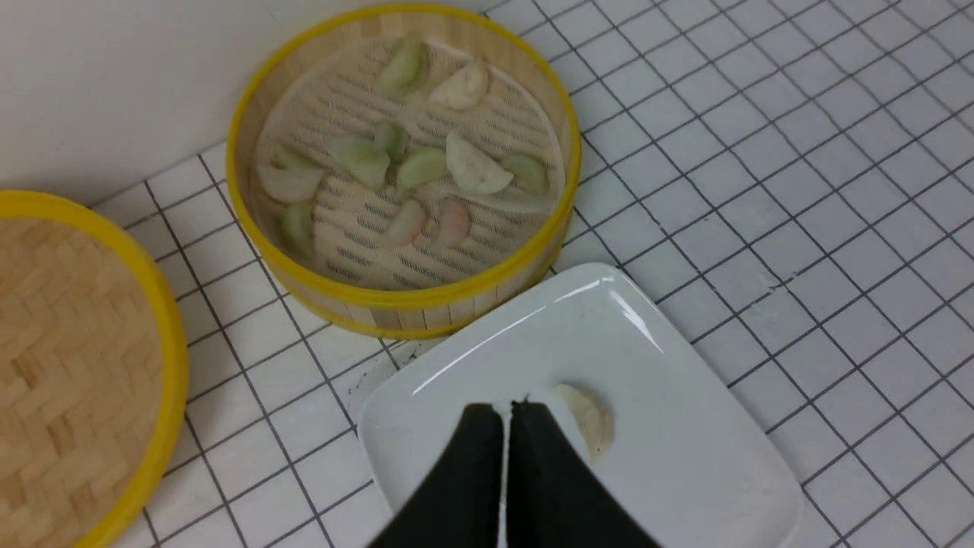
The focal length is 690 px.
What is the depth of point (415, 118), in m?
0.560
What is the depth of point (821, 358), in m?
0.516
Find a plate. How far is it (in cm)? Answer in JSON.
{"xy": [691, 469], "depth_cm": 47.4}
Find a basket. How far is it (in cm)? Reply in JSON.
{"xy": [407, 291], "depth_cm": 45.9}
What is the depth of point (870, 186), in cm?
58.4
